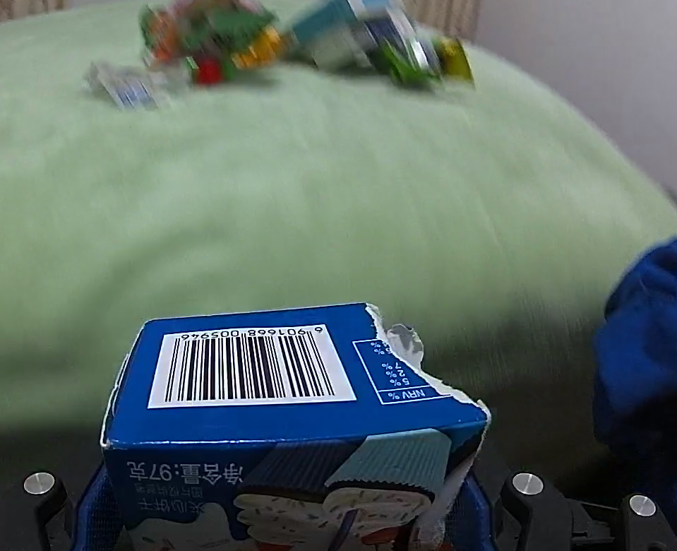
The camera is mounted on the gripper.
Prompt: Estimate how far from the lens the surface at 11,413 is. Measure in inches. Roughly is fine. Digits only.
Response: 5

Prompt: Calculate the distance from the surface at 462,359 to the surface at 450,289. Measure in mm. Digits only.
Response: 31

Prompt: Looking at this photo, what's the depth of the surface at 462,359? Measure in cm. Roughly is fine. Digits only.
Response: 18

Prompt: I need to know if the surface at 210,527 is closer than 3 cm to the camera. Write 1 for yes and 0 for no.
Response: 0

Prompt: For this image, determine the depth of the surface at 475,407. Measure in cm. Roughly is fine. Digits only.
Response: 8

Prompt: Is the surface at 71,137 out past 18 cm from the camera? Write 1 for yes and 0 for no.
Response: 1

